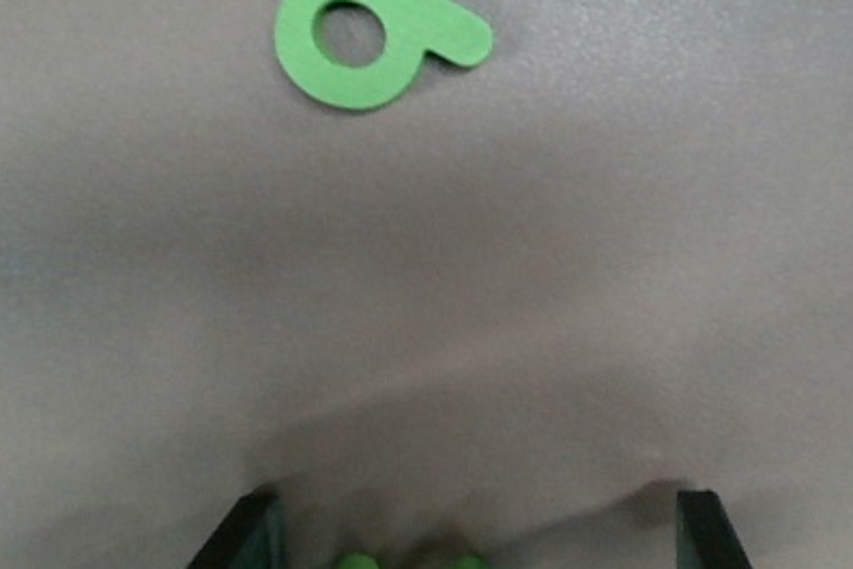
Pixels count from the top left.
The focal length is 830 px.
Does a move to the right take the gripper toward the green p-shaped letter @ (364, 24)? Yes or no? No.
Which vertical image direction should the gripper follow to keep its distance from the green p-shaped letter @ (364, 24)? Down.
